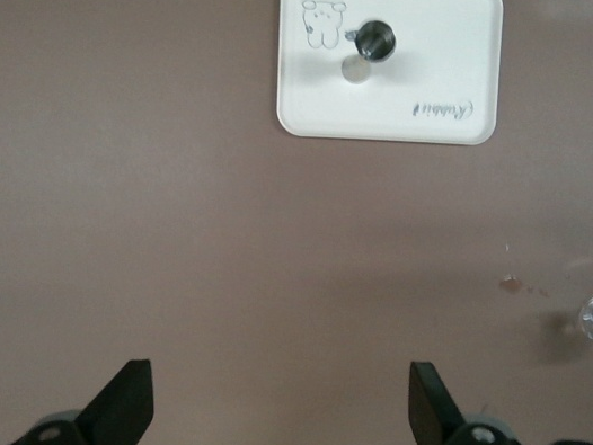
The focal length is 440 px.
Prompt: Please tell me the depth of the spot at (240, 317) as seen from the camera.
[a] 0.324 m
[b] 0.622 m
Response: b

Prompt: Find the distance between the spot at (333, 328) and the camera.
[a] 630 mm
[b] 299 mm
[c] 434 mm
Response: a

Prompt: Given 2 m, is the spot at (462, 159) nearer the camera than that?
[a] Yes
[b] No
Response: a

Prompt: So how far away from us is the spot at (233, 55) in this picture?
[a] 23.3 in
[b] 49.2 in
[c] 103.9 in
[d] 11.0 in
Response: a

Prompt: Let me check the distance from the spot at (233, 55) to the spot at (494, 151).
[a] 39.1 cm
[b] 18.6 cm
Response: a

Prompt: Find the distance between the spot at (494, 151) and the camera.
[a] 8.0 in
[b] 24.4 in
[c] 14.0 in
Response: b

